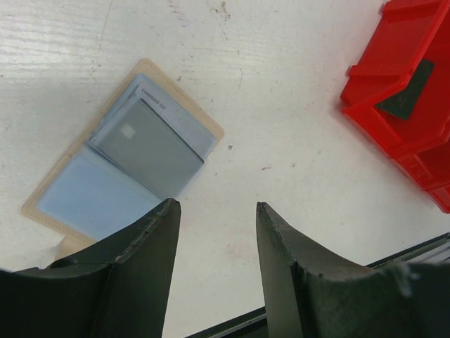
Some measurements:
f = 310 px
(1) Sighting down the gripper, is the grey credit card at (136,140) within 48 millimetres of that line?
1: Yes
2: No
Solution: 2: No
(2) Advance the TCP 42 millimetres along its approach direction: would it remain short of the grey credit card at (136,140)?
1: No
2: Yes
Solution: 2: Yes
